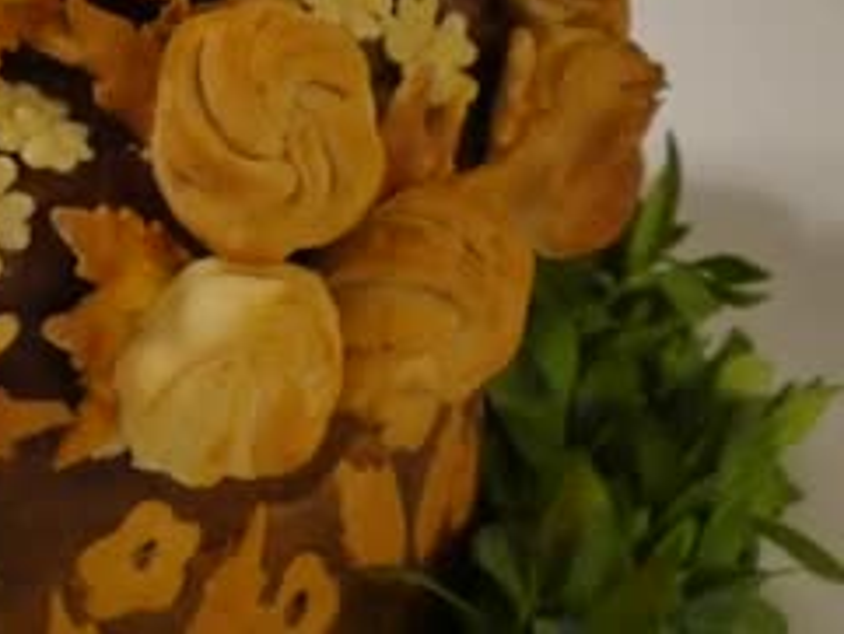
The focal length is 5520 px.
Determine the distance from the dough spiral decoration seen at (267, 131) to the spot at (464, 19). Give it in centimeters. No need to be exact. -> Around 8 cm
What distance separates the dough spiral decoration seen at (267, 131) from the camera in centimeters? No need to be exact. -> Around 98 cm
How far from the spot at (299, 26) is the baked dough swirl seen at (429, 302) in centimeters? No need to be exact. -> Around 6 cm
